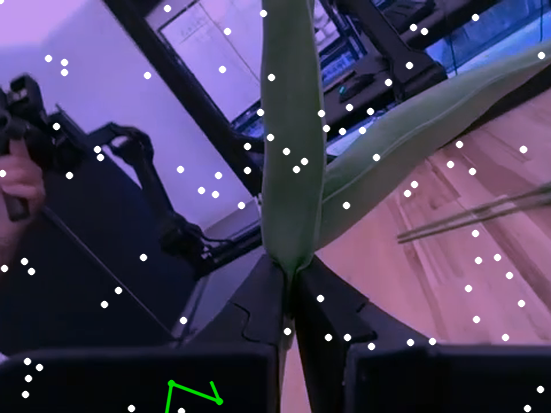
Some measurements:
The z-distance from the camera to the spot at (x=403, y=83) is 0.652 m.
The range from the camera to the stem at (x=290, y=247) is 0.104 m.
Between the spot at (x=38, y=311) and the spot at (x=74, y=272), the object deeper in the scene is the spot at (x=74, y=272).
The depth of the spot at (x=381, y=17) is 0.691 m.
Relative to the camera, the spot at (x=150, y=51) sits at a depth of 0.669 m.
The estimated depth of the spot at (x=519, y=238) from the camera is 0.439 m.
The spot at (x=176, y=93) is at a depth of 0.704 m.
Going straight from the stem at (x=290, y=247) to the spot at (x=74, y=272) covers 2.524 m.
